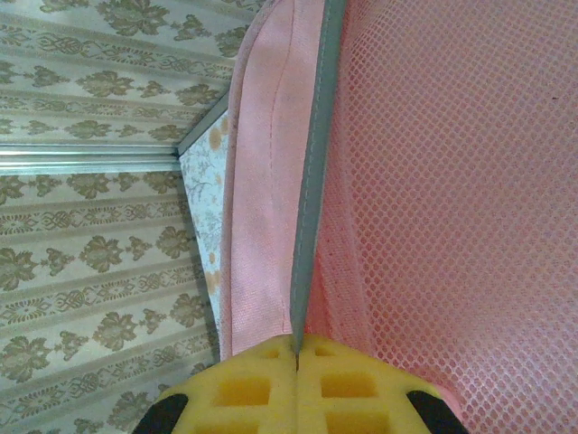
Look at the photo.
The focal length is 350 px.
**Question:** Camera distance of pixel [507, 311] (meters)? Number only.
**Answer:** 0.10

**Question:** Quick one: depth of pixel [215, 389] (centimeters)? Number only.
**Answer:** 7

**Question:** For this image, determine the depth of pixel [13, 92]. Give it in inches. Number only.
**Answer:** 18

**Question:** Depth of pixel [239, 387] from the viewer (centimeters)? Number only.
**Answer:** 7

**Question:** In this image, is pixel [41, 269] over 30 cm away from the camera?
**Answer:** yes

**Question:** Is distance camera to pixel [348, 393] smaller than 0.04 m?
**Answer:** no

